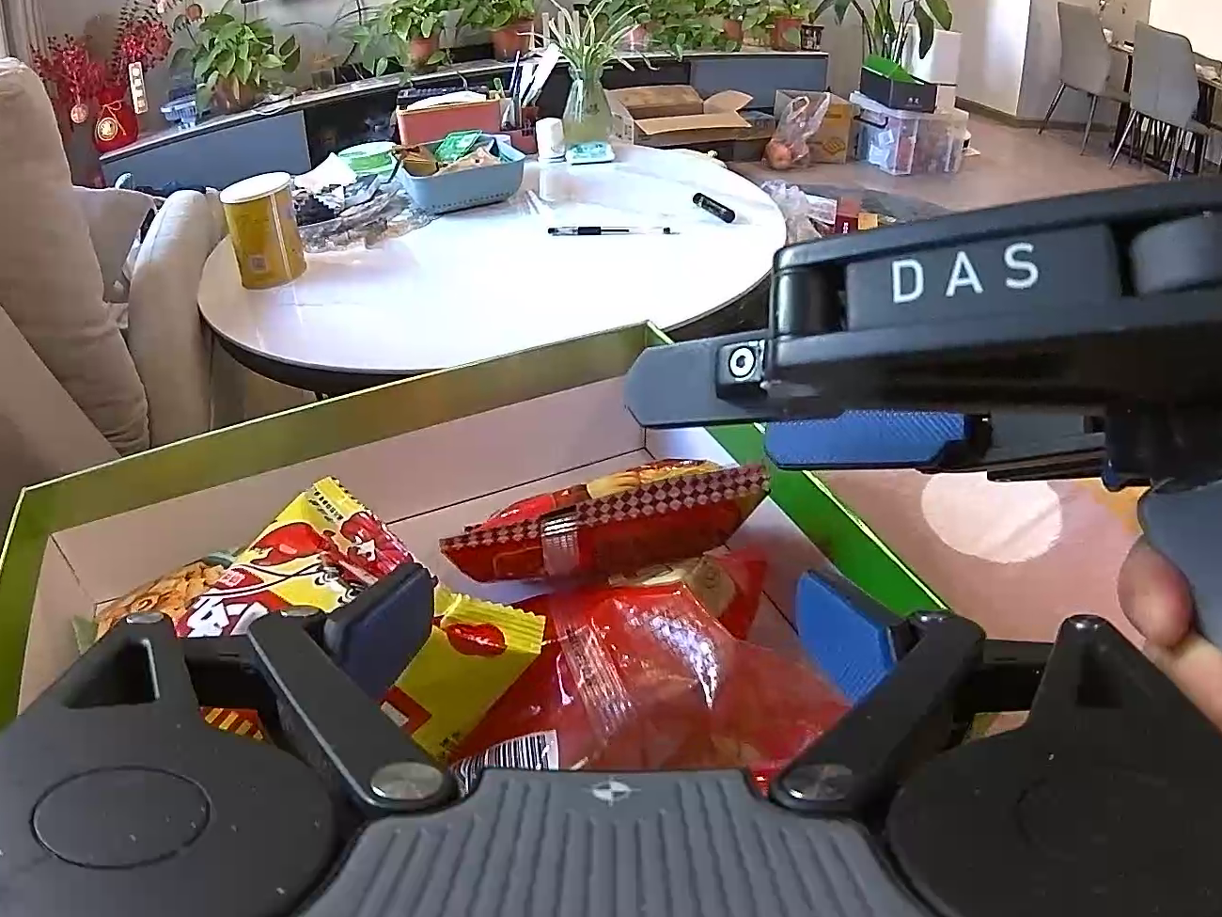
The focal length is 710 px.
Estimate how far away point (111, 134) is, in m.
1.590
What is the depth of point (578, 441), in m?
0.311
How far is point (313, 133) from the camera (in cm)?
192.0
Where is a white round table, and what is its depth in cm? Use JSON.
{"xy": [471, 291], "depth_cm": 69.5}
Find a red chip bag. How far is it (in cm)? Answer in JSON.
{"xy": [612, 535], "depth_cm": 19.1}
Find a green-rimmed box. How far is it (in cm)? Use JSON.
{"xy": [330, 411], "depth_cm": 25.0}
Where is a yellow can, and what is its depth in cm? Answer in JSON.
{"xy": [264, 234], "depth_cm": 70.3}
